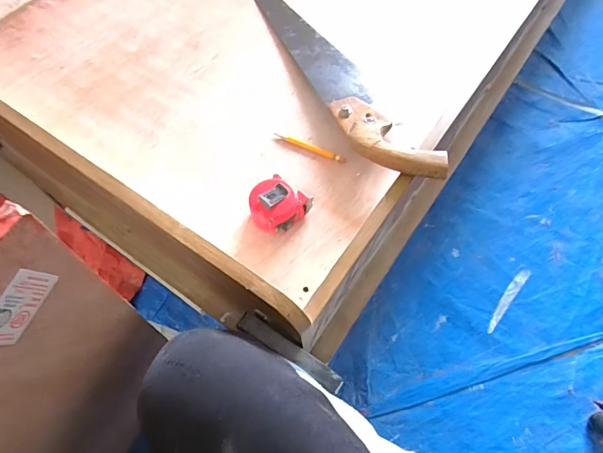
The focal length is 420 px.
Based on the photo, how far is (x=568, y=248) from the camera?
0.904m

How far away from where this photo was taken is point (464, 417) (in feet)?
2.461

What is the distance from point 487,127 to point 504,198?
0.661 feet

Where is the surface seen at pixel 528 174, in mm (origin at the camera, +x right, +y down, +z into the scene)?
(542, -123, 992)

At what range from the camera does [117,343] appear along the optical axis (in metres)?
0.418

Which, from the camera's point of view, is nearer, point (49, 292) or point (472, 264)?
point (49, 292)

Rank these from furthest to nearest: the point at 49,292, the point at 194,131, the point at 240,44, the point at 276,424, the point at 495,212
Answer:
the point at 495,212, the point at 240,44, the point at 194,131, the point at 276,424, the point at 49,292

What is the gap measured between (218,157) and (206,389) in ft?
1.058

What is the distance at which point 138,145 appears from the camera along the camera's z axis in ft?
1.922

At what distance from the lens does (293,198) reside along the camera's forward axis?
0.499 m

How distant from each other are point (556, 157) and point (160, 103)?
908mm

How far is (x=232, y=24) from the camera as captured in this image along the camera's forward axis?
706 mm

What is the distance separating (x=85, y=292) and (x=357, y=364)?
23.61 inches

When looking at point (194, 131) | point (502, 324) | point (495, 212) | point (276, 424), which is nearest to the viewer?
point (276, 424)

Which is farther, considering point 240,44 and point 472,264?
point 472,264

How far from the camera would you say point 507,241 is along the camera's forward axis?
914mm

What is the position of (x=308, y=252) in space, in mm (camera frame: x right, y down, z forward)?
(9, 32, 505)

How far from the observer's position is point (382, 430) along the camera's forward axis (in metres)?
0.742

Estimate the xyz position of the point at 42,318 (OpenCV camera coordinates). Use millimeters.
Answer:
(-162, 58, 261)

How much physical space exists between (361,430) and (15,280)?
0.335 meters

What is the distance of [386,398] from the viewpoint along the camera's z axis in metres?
0.767

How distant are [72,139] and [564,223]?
98.0cm
